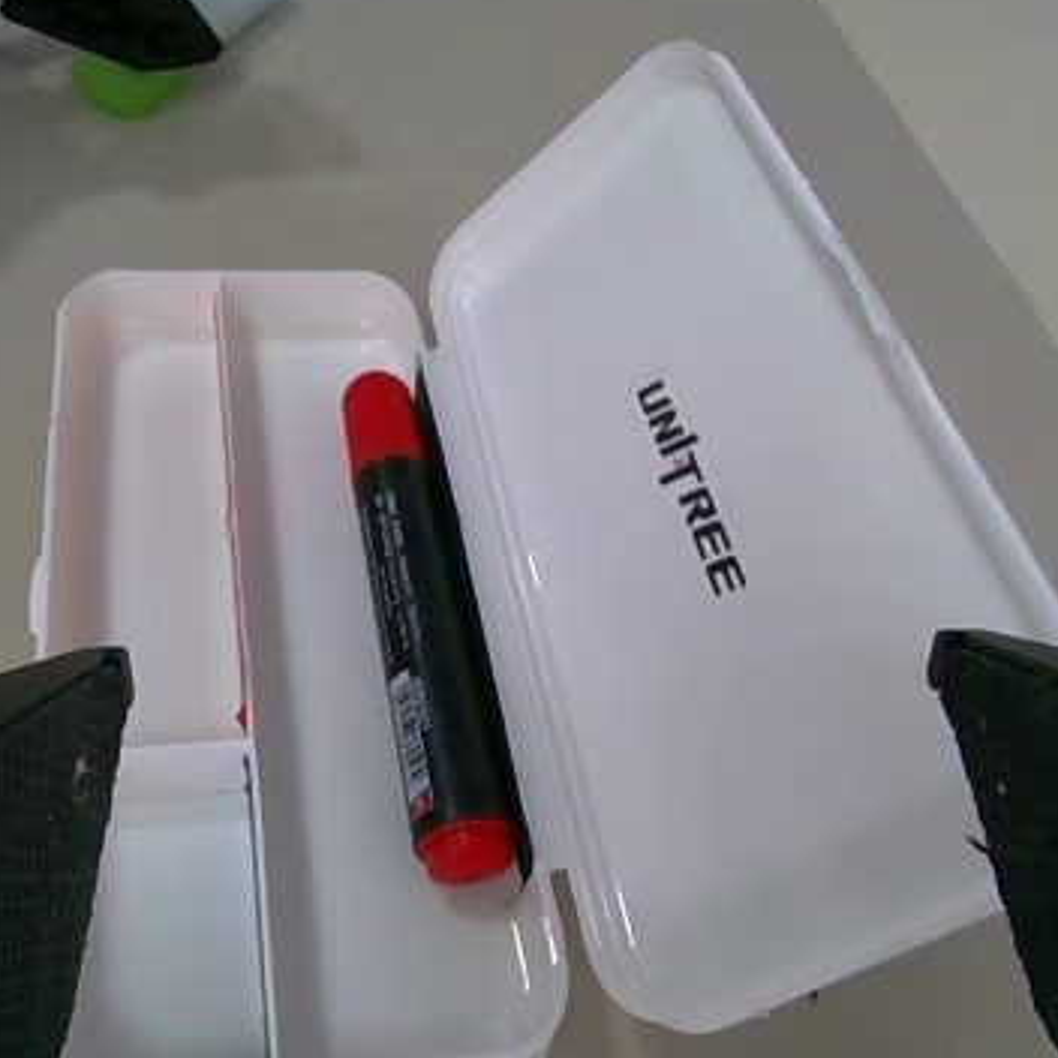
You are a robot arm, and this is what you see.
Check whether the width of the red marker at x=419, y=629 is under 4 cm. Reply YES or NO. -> YES
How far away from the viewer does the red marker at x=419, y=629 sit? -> The red marker at x=419, y=629 has a depth from the camera of 0.232 m.
